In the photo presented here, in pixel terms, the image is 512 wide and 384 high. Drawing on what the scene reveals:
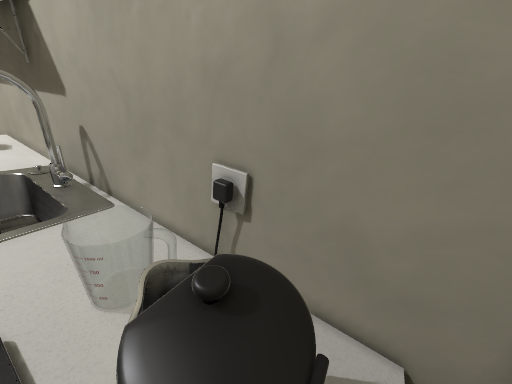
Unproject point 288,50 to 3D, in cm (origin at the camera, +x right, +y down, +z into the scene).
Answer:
(4.4, -19.1, 27.1)

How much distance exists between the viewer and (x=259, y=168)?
34.8 centimetres

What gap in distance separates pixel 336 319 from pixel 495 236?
0.824 ft

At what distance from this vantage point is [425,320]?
0.276m

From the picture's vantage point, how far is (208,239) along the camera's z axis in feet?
1.572

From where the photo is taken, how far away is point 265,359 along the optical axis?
4.17 inches

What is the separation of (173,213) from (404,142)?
1.641 ft

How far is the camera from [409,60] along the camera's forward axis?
21.2 cm

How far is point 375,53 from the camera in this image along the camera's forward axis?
22.5 cm

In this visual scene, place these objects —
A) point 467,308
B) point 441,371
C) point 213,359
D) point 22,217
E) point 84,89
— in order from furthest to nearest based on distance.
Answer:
point 22,217 → point 84,89 → point 441,371 → point 467,308 → point 213,359

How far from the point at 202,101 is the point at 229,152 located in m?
0.107

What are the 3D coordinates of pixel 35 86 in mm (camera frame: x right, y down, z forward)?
(-858, -410, 780)

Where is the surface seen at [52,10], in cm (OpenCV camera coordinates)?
(-56.6, -50.5, 55.8)

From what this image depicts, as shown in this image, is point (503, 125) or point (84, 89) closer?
point (503, 125)

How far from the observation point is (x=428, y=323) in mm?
275

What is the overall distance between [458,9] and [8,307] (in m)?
0.700

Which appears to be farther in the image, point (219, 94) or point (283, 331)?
point (219, 94)

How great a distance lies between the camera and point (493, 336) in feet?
0.791

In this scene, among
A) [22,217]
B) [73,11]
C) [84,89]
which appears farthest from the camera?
[22,217]

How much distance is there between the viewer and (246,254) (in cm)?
42.5

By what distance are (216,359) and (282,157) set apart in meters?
0.266

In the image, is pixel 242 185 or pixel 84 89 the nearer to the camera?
pixel 242 185

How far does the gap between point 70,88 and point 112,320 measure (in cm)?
71.0
